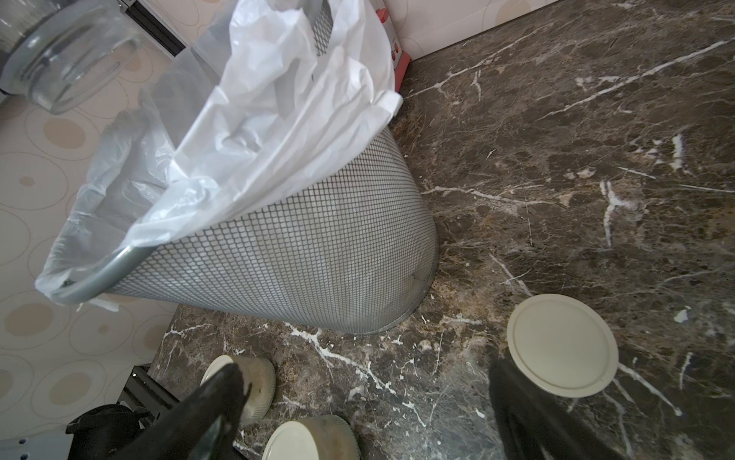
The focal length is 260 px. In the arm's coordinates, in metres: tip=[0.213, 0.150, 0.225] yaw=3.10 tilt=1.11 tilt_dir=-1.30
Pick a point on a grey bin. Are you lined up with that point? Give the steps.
Grey bin: pixel (327, 261)
Going straight down, the gripper lands at: (483, 391)
Offset right in the image ≈ -0.064 m
Offset up in the image ≈ 0.076 m
Image right, in the arm's axes = (cos(yaw), sin(yaw)) = (cos(3.10), sin(3.10)) = (-0.999, 0.042)
Image up, in the arm's axes = (-sin(yaw), cos(yaw)) = (-0.042, -0.999)
Move = offset right · image right + offset up · image up = -0.064 · (-0.999, 0.042) + 0.076 · (-0.042, -0.999) = (0.061, -0.079) m
Goal = tip + move = (0.213, 0.150) + (0.061, -0.079) = (0.274, 0.071) m
Distance to move = √(0.061² + (-0.079)²) = 0.100 m
Lined up (within 0.02 m)? 0.100 ≥ 0.02, so no
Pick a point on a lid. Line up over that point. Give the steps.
Lid: pixel (562, 345)
Going straight down, the gripper lands at: (483, 391)
Offset right in the image ≈ 0.076 m
Offset up in the image ≈ 0.032 m
Image right, in the arm's axes = (cos(yaw), sin(yaw)) = (cos(3.10), sin(3.10)) = (-0.999, 0.042)
Image up, in the arm's axes = (-sin(yaw), cos(yaw)) = (-0.042, -0.999)
Move = offset right · image right + offset up · image up = 0.076 · (-0.999, 0.042) + 0.032 · (-0.042, -0.999) = (-0.077, -0.029) m
Goal = tip + move = (0.213, 0.150) + (-0.077, -0.029) = (0.136, 0.121) m
Distance to move = √((-0.077)² + (-0.029)²) = 0.082 m
Lined up before the move (within 0.02 m)? 0.082 ≥ 0.02, so no
